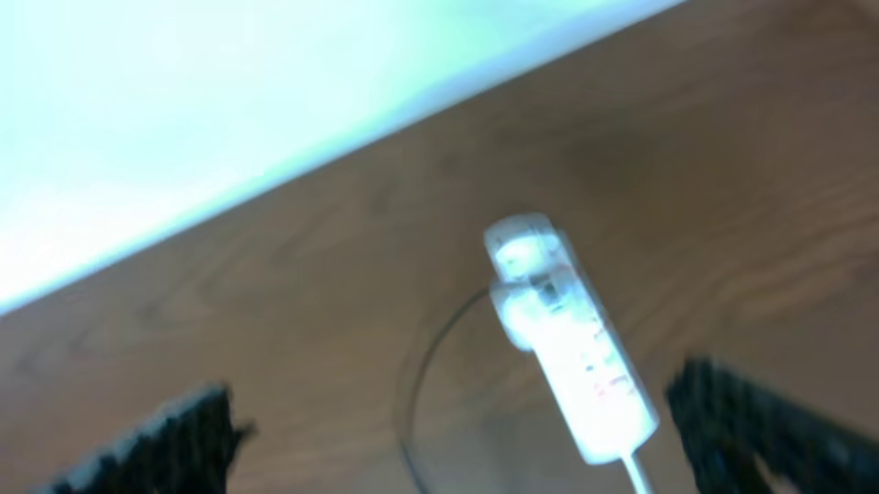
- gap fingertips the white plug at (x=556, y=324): 304mm
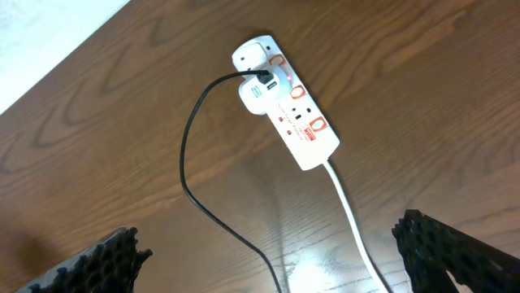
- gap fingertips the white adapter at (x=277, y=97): 281mm
